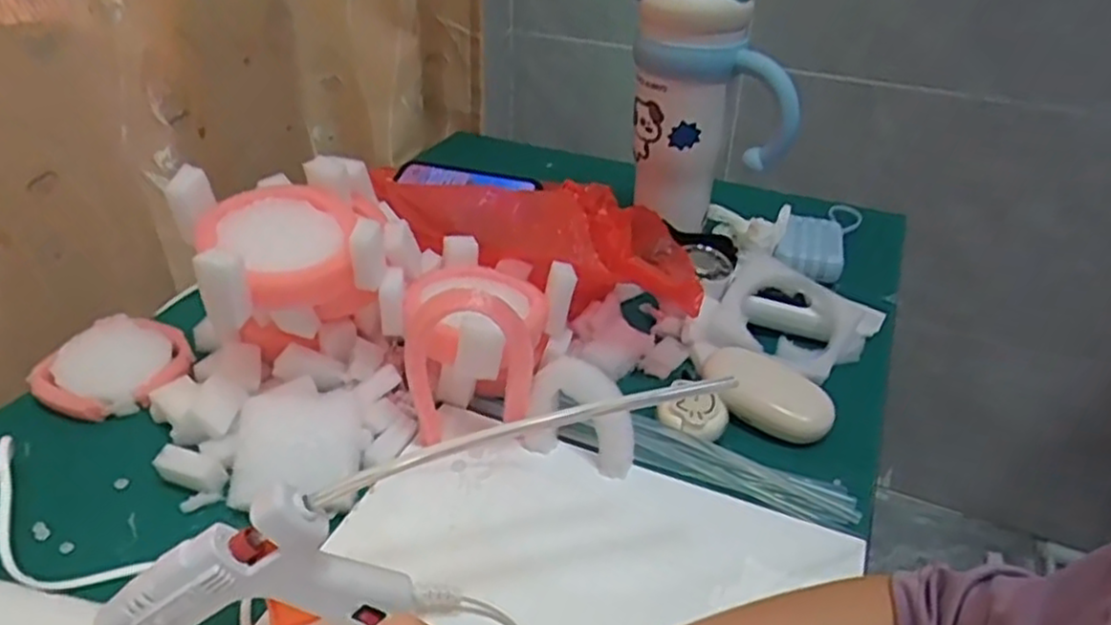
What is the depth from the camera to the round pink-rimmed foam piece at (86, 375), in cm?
56.1
